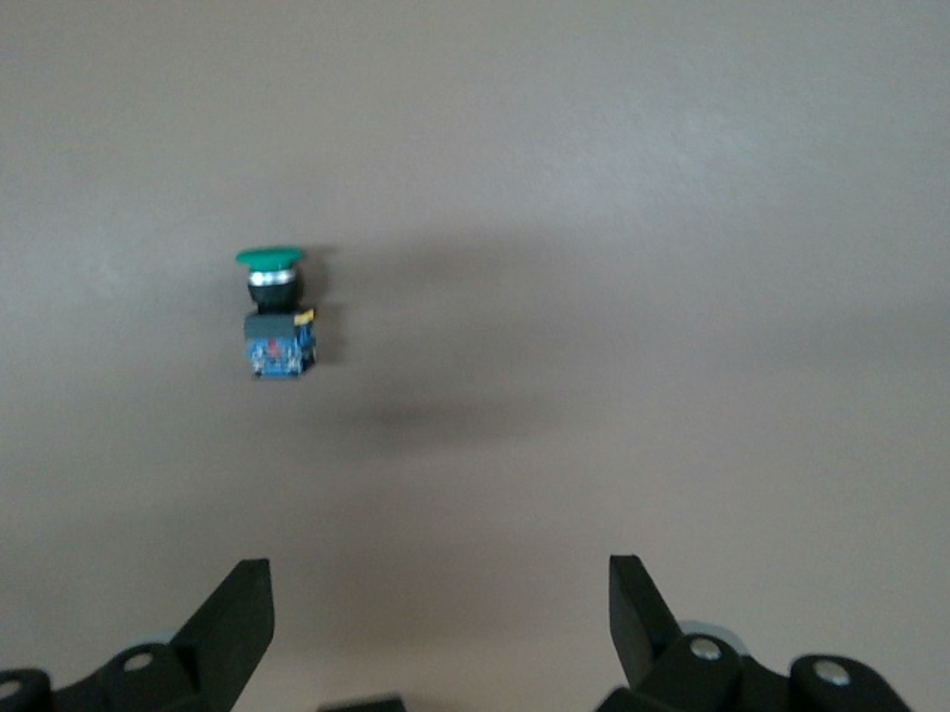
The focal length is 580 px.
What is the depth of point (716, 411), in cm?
36.6
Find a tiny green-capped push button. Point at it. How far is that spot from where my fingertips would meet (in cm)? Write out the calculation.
Where the fingertips would meet: pixel (440, 567), depth ≈ 16.4 cm
Tiny green-capped push button: pixel (264, 258), depth ≈ 34.2 cm
Ahead = object depth - fingertip depth = 34.2 - 16.4 = 17.8 cm
Right of the fingertips ≈ -11.7 cm
Down from the fingertips ≈ -11.9 cm
Distance = √(ahead² + right² + down²) = √(17.8² + (-11.7)² + (-11.9)²) = 24.4 cm
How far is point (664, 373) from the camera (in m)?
0.362
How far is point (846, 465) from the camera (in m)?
0.366
